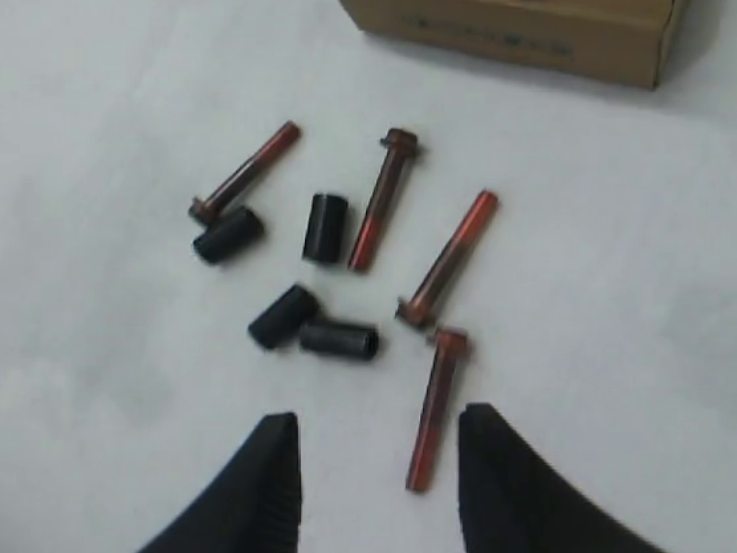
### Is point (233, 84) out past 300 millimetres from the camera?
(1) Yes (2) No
1

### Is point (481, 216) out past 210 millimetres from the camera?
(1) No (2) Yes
2

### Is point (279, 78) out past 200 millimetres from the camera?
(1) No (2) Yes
2

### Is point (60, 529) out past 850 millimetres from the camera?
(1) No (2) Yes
1

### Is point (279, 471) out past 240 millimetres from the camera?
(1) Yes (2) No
2

